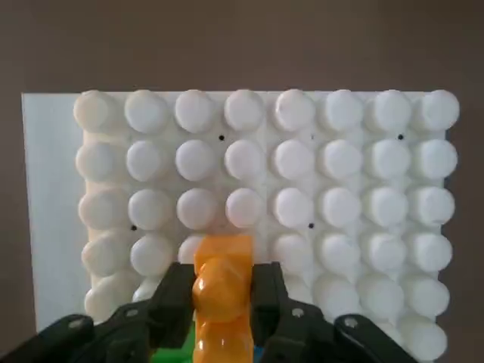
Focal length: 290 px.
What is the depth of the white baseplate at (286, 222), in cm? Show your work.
Physical size ≈ 23.5 cm
Edge pixels: (82, 220), (440, 225)
Size in pixels = √((440 − 82)² + (225 − 220)²) = 358 px
Distance from the camera = focal length × physical size / size in pixels = 290 × 23.5 / 358 = 19.0 cm
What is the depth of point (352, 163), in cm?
19.0
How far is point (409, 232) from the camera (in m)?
0.200
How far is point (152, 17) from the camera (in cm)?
20.9
